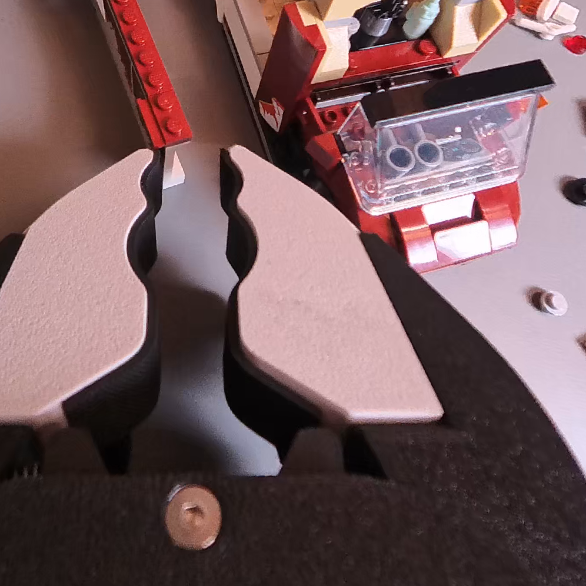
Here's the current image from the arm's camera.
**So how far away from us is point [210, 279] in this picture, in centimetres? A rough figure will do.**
16 centimetres

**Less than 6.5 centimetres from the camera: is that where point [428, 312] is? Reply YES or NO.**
NO

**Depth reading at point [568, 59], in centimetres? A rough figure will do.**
21 centimetres

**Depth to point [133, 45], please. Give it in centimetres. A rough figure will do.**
12 centimetres

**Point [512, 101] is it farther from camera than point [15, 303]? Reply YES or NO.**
YES

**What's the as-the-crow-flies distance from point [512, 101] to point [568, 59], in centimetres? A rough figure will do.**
11 centimetres

